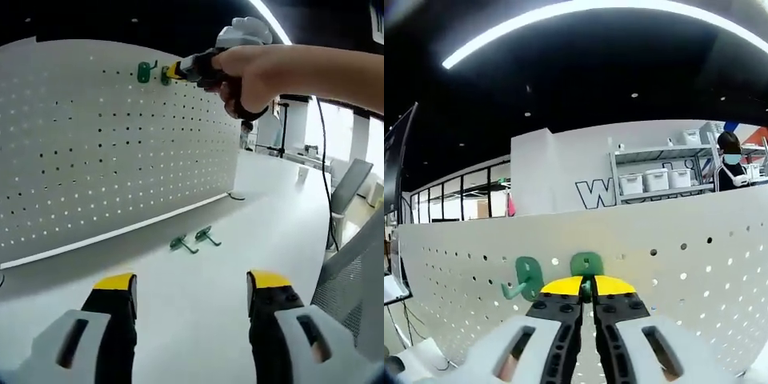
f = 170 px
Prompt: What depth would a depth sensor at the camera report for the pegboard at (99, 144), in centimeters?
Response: 24.2cm

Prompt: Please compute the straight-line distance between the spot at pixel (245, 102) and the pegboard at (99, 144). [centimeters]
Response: 22.8cm

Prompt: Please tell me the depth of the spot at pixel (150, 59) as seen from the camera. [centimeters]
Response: 23.8cm

